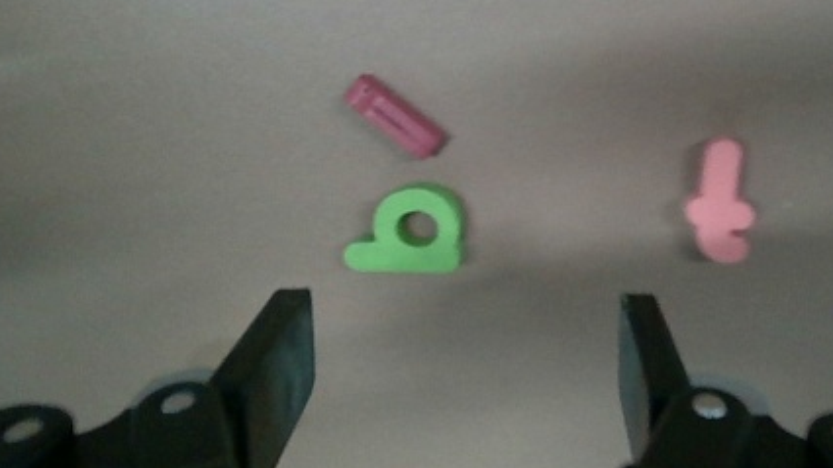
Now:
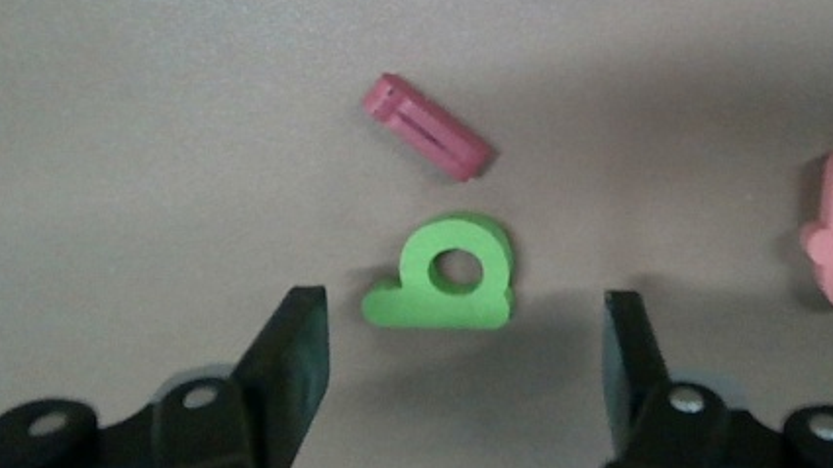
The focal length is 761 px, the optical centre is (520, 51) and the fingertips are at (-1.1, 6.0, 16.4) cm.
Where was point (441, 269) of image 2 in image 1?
[406, 227]
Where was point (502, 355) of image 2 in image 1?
[454, 293]
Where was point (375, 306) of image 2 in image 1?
[354, 255]
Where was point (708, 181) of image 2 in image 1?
[613, 160]
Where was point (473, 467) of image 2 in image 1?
[433, 380]
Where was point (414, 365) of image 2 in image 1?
[384, 301]
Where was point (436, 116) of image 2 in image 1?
[402, 109]
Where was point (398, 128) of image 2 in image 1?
[373, 117]
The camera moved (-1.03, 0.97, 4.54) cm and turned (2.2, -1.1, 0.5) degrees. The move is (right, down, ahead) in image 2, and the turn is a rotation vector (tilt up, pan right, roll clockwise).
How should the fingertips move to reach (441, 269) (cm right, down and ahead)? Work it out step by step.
Same point in image 1: (406, 227)
Lens distortion: small
Without the rotation = (406, 227) rotated by (-2.2, 1.1, -0.5) degrees = (422, 258)
Parallax in x = 422 - 441 = -19 px
Pixels from centre = 422 - 520 = -98 px
Depth = (focal length * move right - pixels from centre * move ahead) / parallax = (761 * (-1.03) - (-98) * 4.54) / (-19) = (-783.83 - (-444.92)) / (-19) = -338.91 / (-19) = 17.8 cm
Right of the camera = (x - centre x) * depth / focal length = (441 - 520) * 17.8 / 761 = -1.8 cm
Down from the camera = (y - centre y) * depth / focal length = (269 - 51) * 17.8 / 761 = 5.1 cm
Offset = (right, down, depth) - fingertips = (-1.8, 5.1, 17.8) - (-1.1, 6.0, 16.4) = (-0.7, -0.9, 1.4) cm
Between the fingers? no
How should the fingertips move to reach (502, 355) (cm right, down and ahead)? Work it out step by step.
Same point in image 1: (454, 293)
Lens distortion: small
Without the rotation = (454, 293) rotated by (-2.2, 1.1, -0.5) degrees = (470, 326)
Parallax in x = 470 - 502 = -32 px
Pixels from centre = 470 - 520 = -50 px
Depth = (focal length * move right - pixels from centre * move ahead) / parallax = (761 * (-1.03) - (-50) * 4.54) / (-32) = (-783.83 - (-227)) / (-32) = -556.83 / (-32) = 17.4 cm
Right of the camera = (x - centre x) * depth / focal length = (502 - 520) * 17.4 / 761 = -0.4 cm
Down from the camera = (y - centre y) * depth / focal length = (355 - 51) * 17.4 / 761 = 7.0 cm
Offset = (right, down, depth) - fingertips = (-0.4, 7.0, 17.4) - (-1.1, 6.0, 16.4) = (0.7, 1.0, 1.0) cm
Between the fingers? maybe
